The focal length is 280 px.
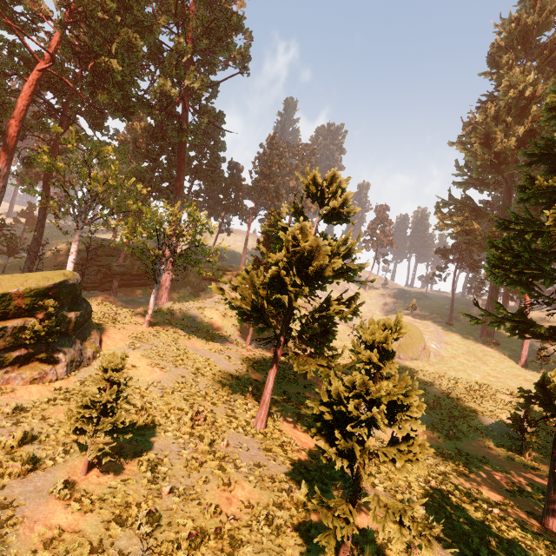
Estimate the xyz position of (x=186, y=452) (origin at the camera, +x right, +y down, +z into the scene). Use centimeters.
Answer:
(-345, 655, 1046)

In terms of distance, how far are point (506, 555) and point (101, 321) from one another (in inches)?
959

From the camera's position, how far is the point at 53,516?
22.1 feet

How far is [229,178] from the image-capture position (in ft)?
196

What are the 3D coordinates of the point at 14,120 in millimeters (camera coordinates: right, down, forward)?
(-22110, -13223, 23312)

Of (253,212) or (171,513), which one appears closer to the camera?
(171,513)

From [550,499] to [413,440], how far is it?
36.8 feet

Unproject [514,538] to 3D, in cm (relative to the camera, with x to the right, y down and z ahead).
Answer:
(866, 951, 1016)

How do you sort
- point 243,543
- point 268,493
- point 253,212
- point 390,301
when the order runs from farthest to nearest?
point 390,301 > point 253,212 > point 268,493 > point 243,543

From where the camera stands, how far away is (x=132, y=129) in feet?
184

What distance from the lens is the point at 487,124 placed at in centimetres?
4341

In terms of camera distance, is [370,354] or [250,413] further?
[250,413]

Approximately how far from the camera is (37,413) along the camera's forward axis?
10648mm

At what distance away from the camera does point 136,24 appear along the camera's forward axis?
26266 millimetres

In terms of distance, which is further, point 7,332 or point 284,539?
point 7,332

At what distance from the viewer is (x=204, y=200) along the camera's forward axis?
65.8 meters

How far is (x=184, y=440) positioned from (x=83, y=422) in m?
4.57

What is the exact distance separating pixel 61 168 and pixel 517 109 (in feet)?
208

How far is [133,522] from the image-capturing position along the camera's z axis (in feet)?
22.8

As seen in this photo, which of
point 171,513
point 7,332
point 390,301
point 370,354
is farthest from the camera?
point 390,301

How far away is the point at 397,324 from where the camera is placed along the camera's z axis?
688cm

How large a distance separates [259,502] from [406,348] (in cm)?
3397

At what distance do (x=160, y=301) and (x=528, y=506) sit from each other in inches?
1357
